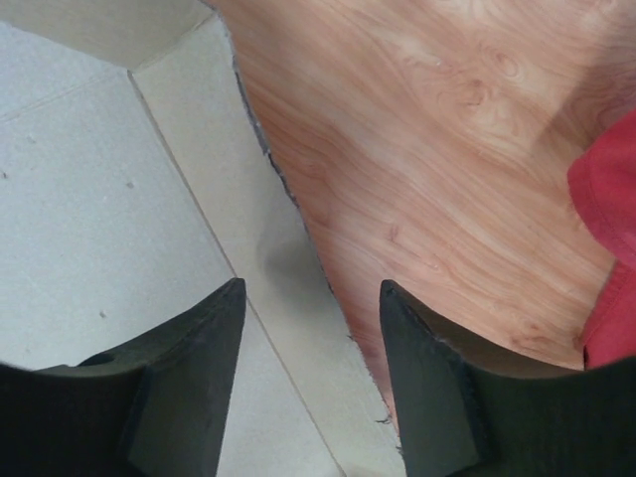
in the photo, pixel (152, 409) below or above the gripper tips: Below.
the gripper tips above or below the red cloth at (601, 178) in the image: Below.
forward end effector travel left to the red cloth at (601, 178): 1.5in.
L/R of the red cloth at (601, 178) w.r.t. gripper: Right.
